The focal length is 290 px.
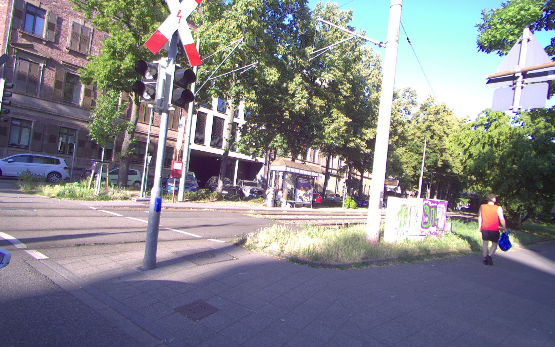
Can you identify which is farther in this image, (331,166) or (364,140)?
(331,166)

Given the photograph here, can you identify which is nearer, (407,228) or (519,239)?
(407,228)

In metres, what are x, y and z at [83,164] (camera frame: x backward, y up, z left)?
(-22.63, 1.31, 15.51)

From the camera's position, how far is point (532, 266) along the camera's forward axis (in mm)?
8212

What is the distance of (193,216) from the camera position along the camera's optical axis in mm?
10105

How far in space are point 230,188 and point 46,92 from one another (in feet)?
50.5

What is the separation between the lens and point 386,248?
691cm

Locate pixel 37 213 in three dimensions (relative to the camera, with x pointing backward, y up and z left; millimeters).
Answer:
(-7487, -814, 6326)

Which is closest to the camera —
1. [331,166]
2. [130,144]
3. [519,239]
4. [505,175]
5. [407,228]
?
[407,228]

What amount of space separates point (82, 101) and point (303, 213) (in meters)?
19.3

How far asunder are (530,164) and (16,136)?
120ft

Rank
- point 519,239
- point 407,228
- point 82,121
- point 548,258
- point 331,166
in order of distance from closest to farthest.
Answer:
1. point 407,228
2. point 548,258
3. point 519,239
4. point 82,121
5. point 331,166

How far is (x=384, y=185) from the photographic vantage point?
7345 millimetres

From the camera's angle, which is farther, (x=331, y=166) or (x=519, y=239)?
(x=331, y=166)

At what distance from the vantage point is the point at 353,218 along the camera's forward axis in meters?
19.6

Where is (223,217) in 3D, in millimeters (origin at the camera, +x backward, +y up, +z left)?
(-10906, -1335, 2101)

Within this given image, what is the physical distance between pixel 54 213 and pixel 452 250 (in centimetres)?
1142

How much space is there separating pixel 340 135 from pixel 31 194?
18.5 m

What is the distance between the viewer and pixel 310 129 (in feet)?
63.9

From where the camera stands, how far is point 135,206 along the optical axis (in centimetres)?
1047

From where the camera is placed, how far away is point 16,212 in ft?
23.9

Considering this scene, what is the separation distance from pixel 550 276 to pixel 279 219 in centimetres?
893

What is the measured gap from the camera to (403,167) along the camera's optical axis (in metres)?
41.8
